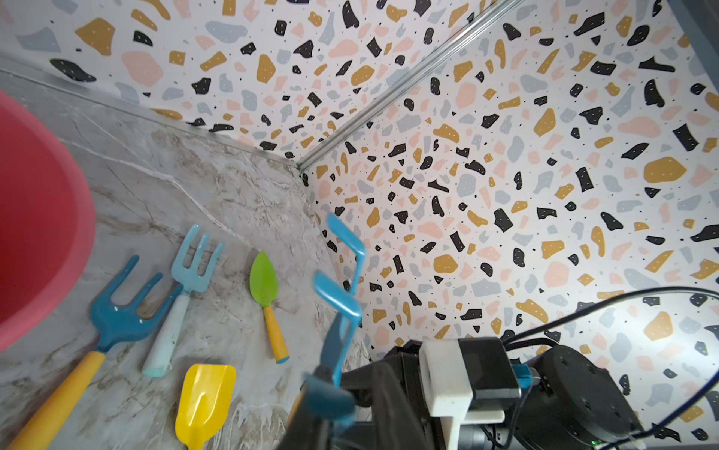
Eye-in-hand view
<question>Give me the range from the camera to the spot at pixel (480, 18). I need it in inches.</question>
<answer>25.2</answer>
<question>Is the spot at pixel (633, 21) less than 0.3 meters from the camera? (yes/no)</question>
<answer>No</answer>
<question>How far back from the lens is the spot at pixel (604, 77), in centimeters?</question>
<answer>56.1</answer>
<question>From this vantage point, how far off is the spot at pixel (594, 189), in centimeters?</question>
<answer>57.5</answer>
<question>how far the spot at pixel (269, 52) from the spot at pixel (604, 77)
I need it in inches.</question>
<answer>28.5</answer>
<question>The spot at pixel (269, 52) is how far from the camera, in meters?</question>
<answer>0.486</answer>
